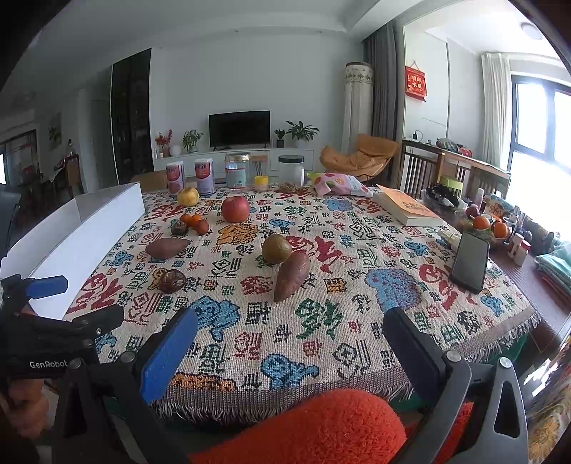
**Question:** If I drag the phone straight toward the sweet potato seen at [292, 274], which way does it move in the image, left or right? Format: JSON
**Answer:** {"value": "left"}

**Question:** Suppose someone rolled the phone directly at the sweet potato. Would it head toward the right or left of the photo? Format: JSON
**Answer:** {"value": "left"}

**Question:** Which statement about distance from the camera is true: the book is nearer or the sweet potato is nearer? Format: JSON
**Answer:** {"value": "the sweet potato is nearer"}

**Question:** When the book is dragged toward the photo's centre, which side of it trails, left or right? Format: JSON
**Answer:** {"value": "right"}

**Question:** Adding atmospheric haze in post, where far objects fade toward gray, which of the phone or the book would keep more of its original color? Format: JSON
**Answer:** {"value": "the phone"}

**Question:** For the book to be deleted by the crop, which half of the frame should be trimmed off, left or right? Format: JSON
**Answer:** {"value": "right"}

